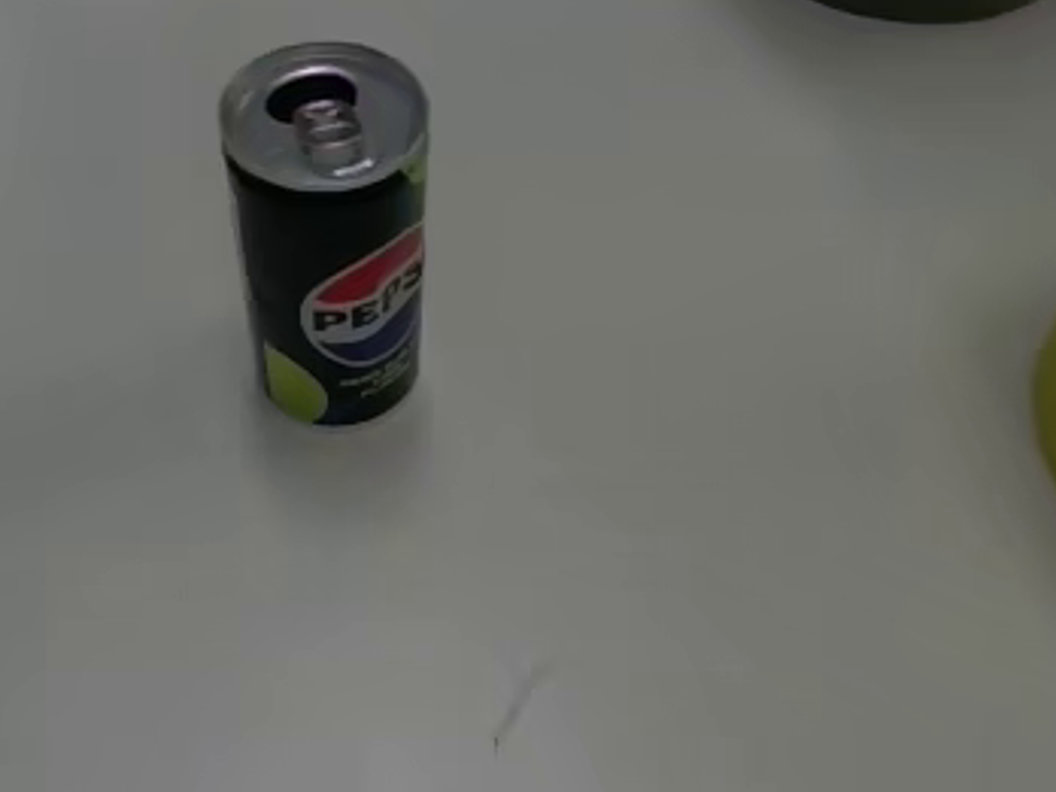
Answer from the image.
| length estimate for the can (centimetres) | 11 |
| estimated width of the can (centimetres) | 5 |
